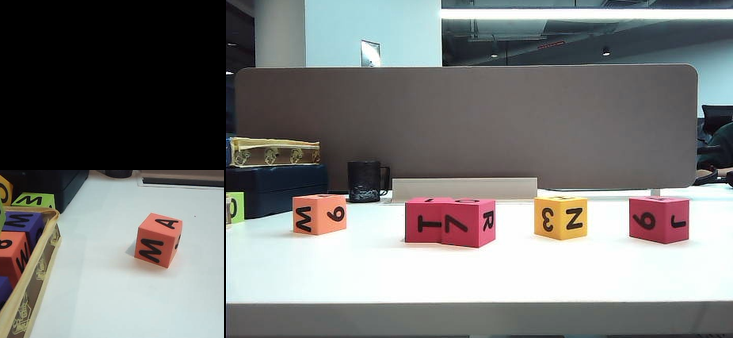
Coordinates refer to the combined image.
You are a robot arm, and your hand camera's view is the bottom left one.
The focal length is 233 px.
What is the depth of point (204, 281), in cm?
30.4
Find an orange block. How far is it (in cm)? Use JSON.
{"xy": [159, 240], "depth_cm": 30.5}
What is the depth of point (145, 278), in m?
0.305
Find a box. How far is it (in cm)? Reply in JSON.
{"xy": [30, 294], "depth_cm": 24.1}
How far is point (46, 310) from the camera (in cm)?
25.9
